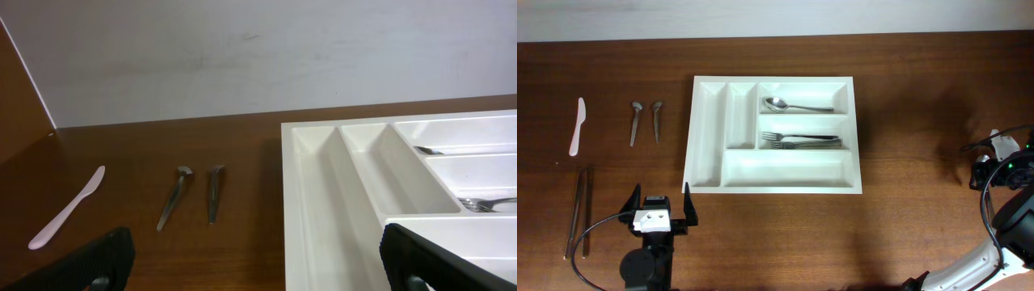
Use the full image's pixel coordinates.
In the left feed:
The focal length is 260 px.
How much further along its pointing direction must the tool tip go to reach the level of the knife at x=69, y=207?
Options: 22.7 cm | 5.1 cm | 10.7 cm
22.7 cm
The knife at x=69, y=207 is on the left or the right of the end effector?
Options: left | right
left
